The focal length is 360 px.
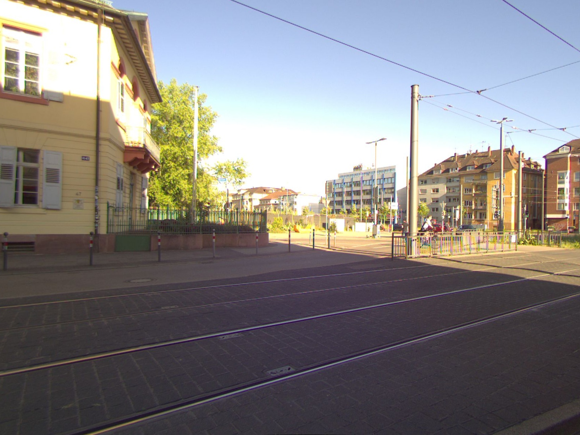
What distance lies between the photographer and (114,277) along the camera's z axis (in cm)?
874

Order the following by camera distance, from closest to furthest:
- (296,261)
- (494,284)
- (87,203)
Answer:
(494,284)
(296,261)
(87,203)

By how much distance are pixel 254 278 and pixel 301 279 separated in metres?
1.10

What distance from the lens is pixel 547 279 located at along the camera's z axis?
8272 millimetres

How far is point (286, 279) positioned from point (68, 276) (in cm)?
535

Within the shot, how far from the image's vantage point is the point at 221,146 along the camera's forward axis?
62.5m

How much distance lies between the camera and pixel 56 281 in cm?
824

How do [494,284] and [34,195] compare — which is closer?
[494,284]

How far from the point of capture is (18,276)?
8.97m

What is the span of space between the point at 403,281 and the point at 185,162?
53.6 meters

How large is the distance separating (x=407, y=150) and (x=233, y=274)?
28.0ft

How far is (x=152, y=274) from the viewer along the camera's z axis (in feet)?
30.5

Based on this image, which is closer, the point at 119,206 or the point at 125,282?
the point at 125,282

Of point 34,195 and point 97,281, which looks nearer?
point 97,281

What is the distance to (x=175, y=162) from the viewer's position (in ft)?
178

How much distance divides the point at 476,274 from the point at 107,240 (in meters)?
13.1

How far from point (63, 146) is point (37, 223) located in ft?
9.40

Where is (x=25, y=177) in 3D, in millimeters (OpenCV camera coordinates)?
(-11717, -1727, 16524)

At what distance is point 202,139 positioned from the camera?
52369 millimetres

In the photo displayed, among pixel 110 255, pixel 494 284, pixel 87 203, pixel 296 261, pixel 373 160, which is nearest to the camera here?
pixel 494 284

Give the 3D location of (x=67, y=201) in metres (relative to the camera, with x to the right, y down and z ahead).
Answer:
(-8.26, -0.59, 13.78)

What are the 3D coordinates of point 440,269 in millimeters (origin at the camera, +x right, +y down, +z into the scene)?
(4301, 1426, 9967)

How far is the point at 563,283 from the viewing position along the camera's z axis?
780 centimetres
